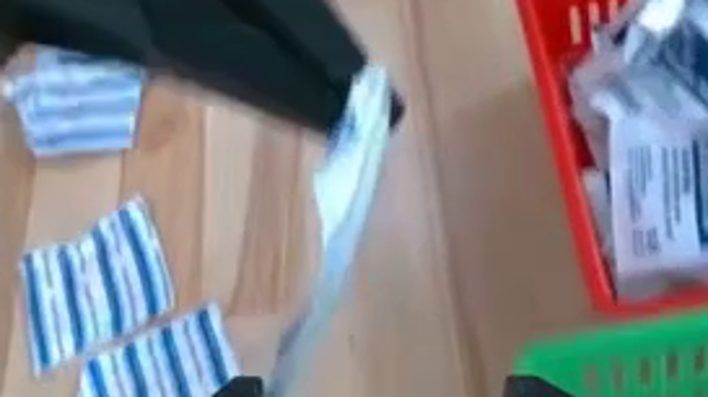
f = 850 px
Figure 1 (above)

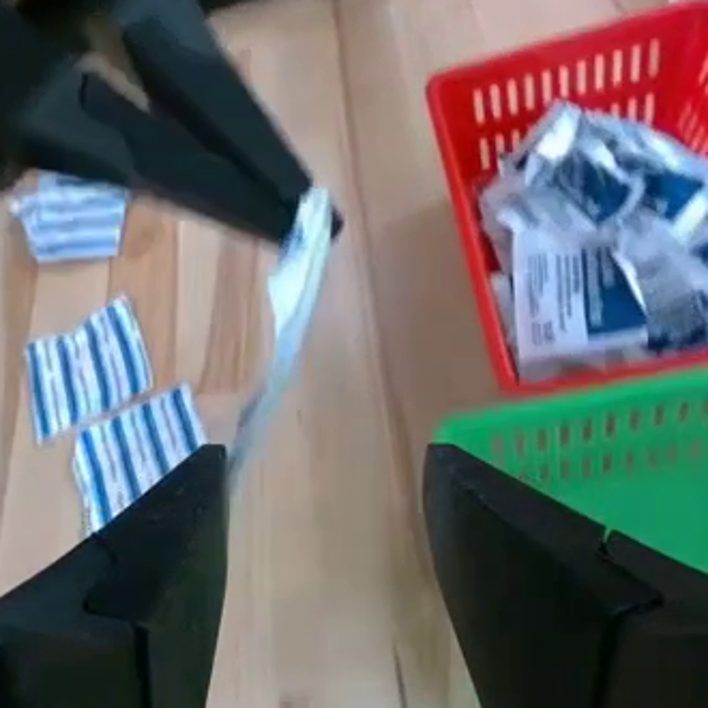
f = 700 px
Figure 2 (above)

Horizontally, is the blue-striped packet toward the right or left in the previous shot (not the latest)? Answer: Left.
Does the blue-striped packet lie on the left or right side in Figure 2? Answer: Left.
